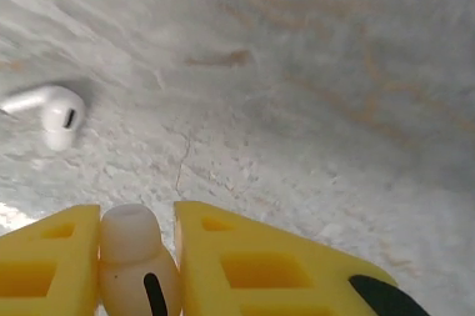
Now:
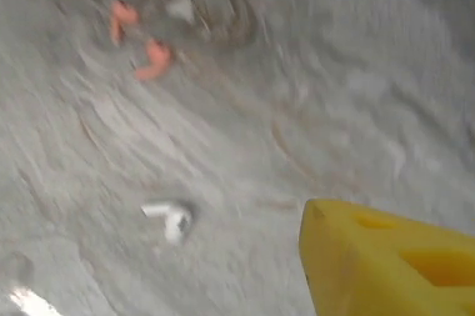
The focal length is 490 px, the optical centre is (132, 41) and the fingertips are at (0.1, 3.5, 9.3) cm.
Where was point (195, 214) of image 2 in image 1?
[89, 97]
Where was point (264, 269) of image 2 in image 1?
[211, 159]
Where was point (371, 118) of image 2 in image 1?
out of view
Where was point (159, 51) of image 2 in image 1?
out of view
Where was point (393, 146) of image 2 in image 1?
out of view
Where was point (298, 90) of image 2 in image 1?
out of view
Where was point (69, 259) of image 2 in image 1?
out of view
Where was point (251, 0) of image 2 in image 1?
out of view
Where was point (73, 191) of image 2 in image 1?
out of view
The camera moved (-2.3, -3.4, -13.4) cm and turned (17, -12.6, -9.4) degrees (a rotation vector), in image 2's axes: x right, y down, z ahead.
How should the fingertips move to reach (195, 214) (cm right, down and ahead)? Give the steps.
In image 1: (89, 97)
Lens distortion: small
Corrected for the turn = (89, 97) rotated by (-17, 12.6, 9.4) degrees = (176, 255)
Disparity in y = 255 - 214 = 41 px
Pixels from centre = 255 - 41 = 214 px
Depth = (focal length * move down - pixels from centre * move ahead) / disparity = (490 * (-3.4) - 214 * (-13.4)) / 41 = (-1666 - (-2867.6)) / 41 = 1201.6 / 41 = 29.3 cm
Right of the camera = (x - centre x) * depth / focal length = (195 - 132) * 29.3 / 490 = 3.8 cm
Down from the camera = (y - centre y) * depth / focal length = (214 - 41) * 29.3 / 490 = 10.3 cm
From the fingertips = (right, down, depth) - fingertips = (3.8, 10.3, 29.3) - (0.1, 3.5, 9.3) = (3.7, 6.8, 20.0) cm
Between the fingers? no
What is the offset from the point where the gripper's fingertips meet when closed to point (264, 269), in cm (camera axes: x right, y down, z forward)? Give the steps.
In image 1: (211, 159)
Lens distortion: small
Corrected for the turn = (211, 159) rotated by (-17, 12.6, 9.4) degrees = (309, 369)
Disparity in y = 369 - 269 = 100 px
Pixels from centre = 369 - 41 = 328 px
Depth = (focal length * move down - pixels from centre * move ahead) / disparity = (490 * (-3.4) - 328 * (-13.4)) / 100 = (-1666 - (-4395.2)) / 100 = 2729.2 / 100 = 27.3 cm
Right of the camera = (x - centre x) * depth / focal length = (264 - 132) * 27.3 / 490 = 7.4 cm
Down from the camera = (y - centre y) * depth / focal length = (269 - 41) * 27.3 / 490 = 12.7 cm
From the fingertips = (right, down, depth) - fingertips = (7.4, 12.7, 27.3) - (0.1, 3.5, 9.3) = (7.3, 9.2, 18.0) cm
Between the fingers? no
